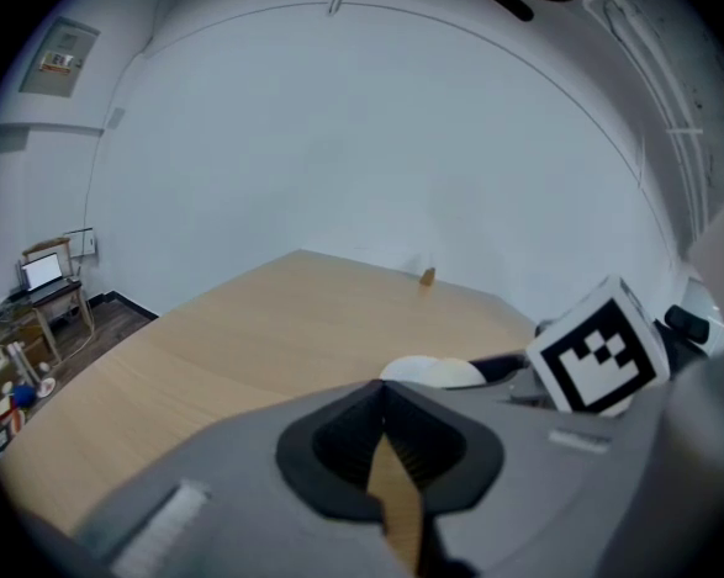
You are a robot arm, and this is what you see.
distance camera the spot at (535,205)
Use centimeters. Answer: Around 63.7 centimeters.
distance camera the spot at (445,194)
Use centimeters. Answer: Around 66.1 centimeters.
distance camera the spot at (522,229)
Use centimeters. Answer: Around 68.5 centimeters.
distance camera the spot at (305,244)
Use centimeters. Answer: Around 74.7 centimeters.
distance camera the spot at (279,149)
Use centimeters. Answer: Around 61.2 centimeters.
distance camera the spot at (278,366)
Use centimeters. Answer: Around 20.7 centimeters.
